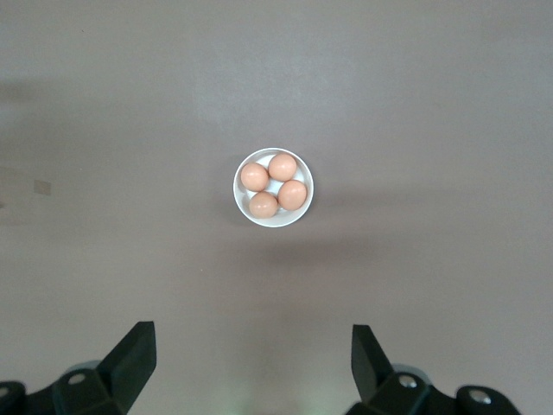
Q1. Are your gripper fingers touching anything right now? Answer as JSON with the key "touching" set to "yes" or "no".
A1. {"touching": "no"}

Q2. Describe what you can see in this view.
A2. A white bowl holding four light brown eggs sits on a plain greyish surface. Two dark gripper fingers reach into view from the bottom corners. The surface around the bowl is mostly empty, with soft shadows and a small darker patch off to the left.

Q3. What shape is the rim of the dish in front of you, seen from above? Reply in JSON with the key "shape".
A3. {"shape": "round"}

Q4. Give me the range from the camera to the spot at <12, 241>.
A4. 584 mm

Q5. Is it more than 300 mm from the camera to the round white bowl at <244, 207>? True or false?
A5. true

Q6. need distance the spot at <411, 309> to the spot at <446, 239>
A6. 136 mm

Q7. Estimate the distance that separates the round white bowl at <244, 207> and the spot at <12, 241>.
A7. 427 mm

